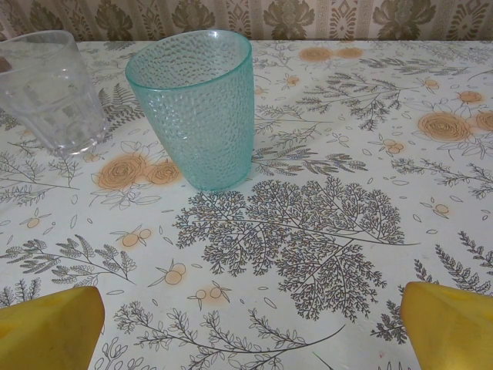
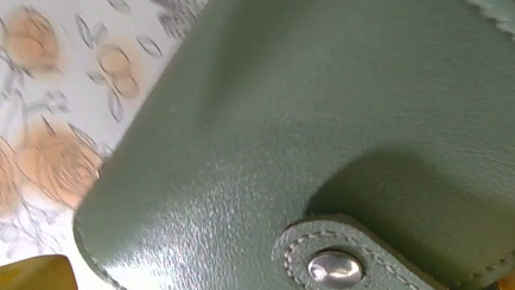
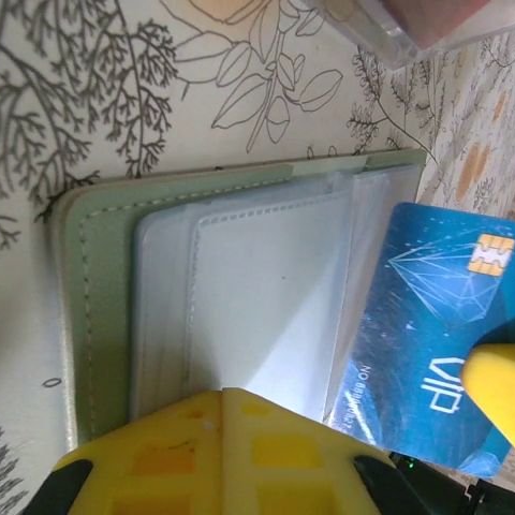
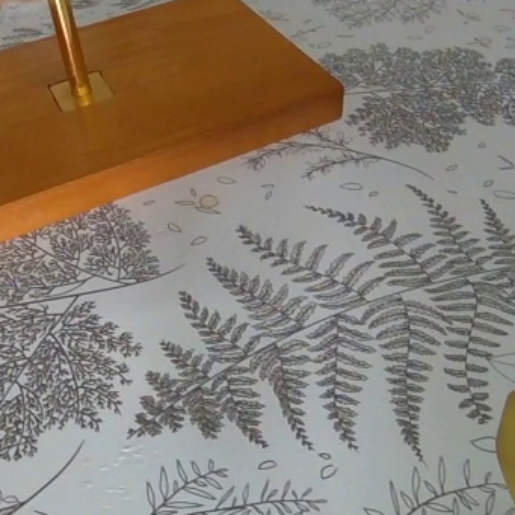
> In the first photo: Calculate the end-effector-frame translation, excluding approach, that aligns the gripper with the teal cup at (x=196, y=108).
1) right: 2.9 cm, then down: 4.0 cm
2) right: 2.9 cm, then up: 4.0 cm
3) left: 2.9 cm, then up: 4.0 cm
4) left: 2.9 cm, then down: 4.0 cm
3
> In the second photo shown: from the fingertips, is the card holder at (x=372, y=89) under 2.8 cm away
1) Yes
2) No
2
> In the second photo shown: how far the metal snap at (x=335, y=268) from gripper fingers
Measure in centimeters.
1.7 cm
